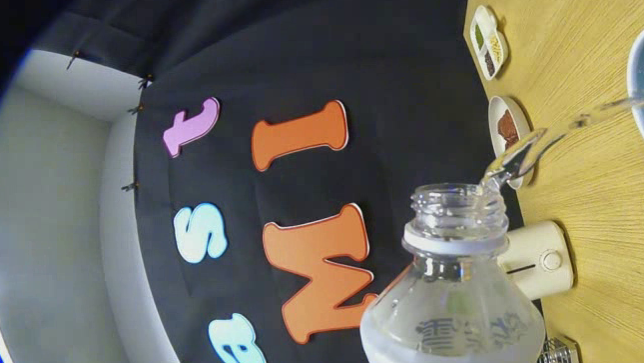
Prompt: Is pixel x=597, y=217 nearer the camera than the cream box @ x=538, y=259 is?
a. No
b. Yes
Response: b

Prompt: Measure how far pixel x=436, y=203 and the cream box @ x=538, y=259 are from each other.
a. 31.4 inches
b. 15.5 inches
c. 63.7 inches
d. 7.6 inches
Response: b

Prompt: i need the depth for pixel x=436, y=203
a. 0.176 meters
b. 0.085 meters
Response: b

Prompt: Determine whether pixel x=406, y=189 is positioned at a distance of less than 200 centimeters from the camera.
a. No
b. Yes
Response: b

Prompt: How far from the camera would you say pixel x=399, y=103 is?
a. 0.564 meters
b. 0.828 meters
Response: b

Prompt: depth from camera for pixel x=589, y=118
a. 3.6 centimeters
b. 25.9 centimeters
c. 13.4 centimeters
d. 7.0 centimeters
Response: b

